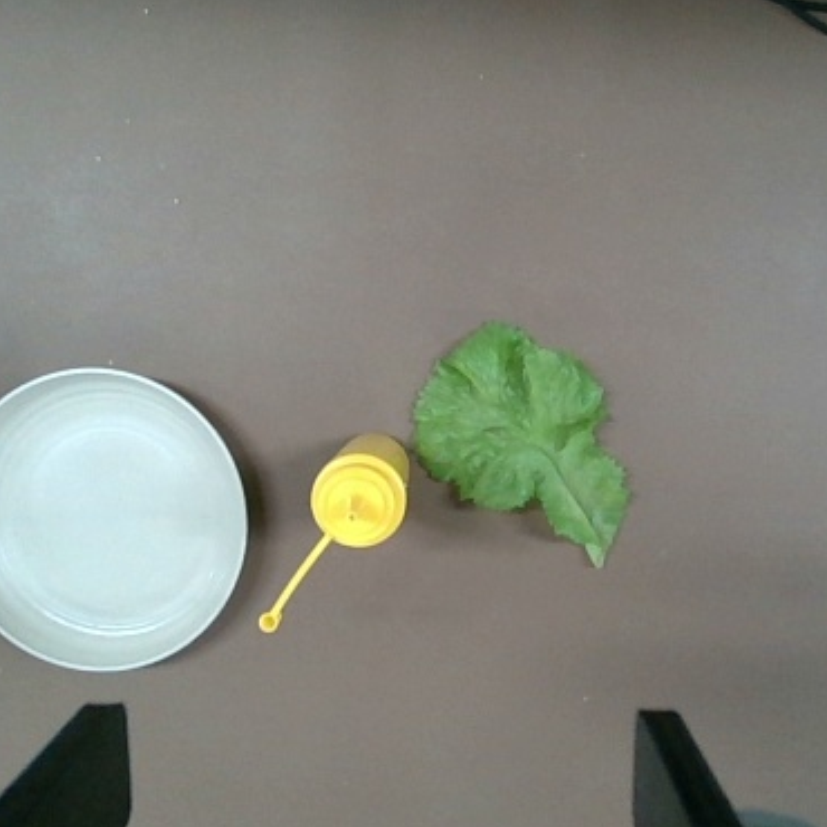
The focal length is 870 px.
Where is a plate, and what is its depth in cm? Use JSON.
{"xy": [94, 517], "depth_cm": 57.5}
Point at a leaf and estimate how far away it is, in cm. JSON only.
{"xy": [512, 410], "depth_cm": 55.9}
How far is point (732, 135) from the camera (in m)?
0.556
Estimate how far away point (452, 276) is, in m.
0.567
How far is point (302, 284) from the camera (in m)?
0.569
